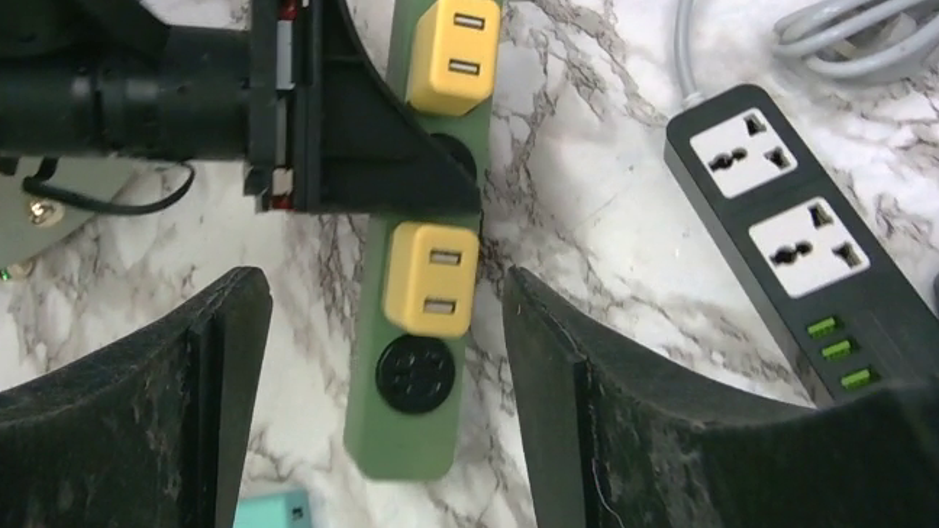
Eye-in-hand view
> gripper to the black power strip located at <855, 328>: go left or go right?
Right.
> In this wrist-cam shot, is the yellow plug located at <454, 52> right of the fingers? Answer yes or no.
Yes.
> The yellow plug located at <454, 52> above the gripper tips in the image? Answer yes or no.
Yes.
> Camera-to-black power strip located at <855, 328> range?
Approximately 248 mm.
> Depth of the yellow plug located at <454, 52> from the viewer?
Approximately 238 mm.
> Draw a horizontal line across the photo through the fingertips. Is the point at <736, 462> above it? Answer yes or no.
No.
